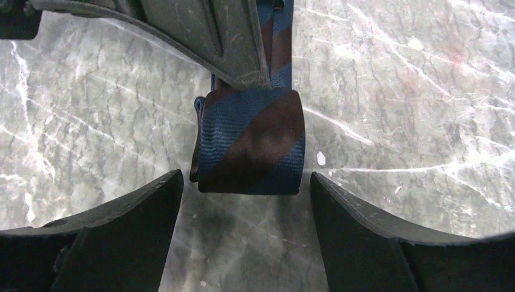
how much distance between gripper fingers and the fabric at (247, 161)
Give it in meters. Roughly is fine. 0.03 m.
